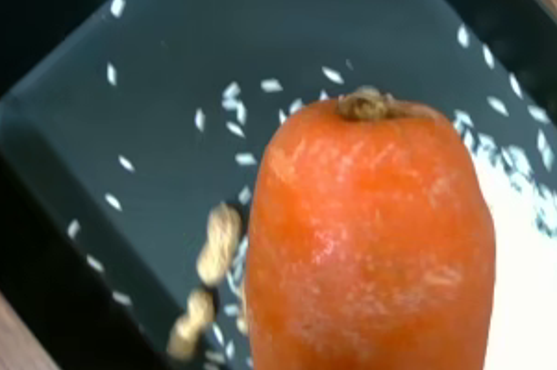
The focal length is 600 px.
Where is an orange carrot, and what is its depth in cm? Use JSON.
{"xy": [371, 259], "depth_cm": 6.7}
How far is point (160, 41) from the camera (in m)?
0.229
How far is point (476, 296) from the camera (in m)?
0.073
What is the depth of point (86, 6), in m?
0.227
